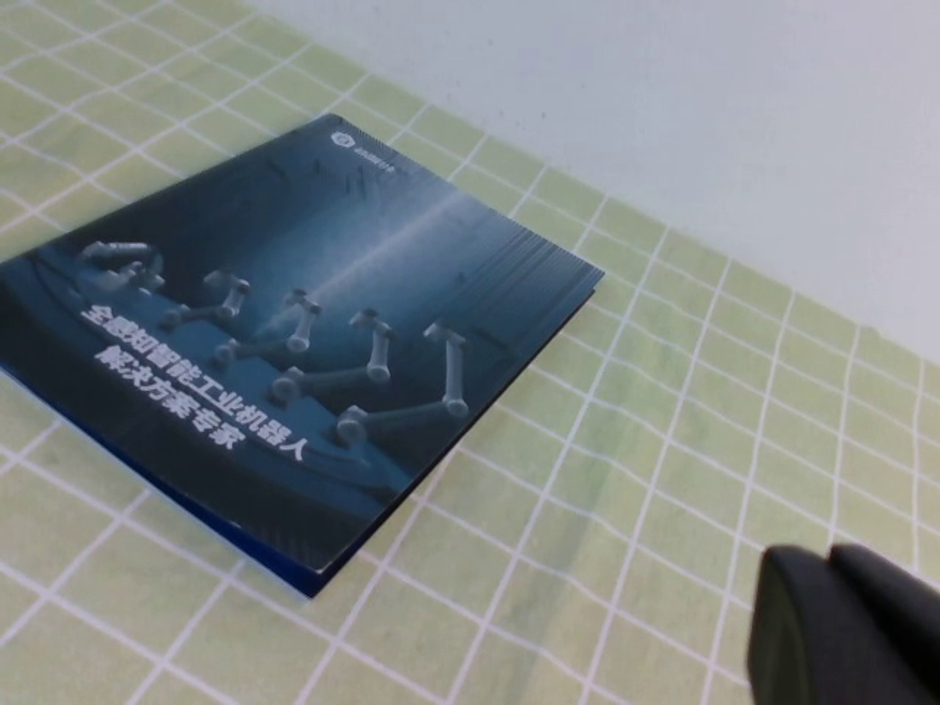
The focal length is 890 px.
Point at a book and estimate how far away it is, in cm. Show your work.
Location: (285, 329)
Opposite edges: (143, 199), (457, 439)
Size in the image = sqrt((457 - 143)^2 + (439 - 199)^2) = 395 px
Physical size: about 20.9 cm
Distance = focal length * physical size / size in the image = 890 * 20.9 / 395 = 47.1 cm
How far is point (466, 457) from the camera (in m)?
0.424
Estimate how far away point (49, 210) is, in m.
0.442
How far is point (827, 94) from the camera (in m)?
0.553
